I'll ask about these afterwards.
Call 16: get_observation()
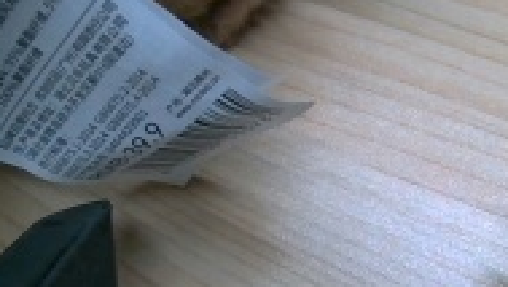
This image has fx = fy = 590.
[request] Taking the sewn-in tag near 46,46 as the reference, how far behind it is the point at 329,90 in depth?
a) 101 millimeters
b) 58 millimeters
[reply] b
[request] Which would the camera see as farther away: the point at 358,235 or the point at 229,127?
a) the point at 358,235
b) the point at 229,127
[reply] a
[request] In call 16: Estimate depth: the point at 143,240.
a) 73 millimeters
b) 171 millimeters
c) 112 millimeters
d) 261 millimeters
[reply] c
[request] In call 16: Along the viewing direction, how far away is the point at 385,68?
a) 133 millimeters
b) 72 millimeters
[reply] a
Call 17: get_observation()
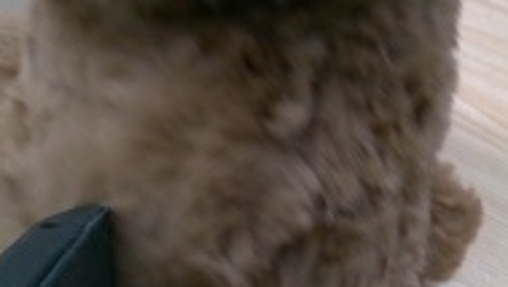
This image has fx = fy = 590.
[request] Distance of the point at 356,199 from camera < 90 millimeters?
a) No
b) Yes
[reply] a
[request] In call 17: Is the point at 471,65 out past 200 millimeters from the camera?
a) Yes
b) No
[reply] a
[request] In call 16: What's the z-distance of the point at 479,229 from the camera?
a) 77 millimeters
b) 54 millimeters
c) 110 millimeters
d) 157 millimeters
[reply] c
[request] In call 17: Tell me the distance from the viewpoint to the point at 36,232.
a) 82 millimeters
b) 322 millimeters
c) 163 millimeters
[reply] a
